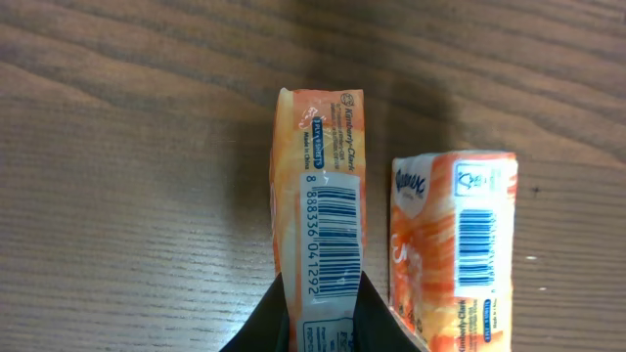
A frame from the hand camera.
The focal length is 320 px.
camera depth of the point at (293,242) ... 7 centimetres.
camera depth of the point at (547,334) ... 17 centimetres.
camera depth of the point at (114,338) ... 14 centimetres.
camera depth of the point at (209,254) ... 14 centimetres.
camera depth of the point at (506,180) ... 10 centimetres.
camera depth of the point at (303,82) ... 15 centimetres.
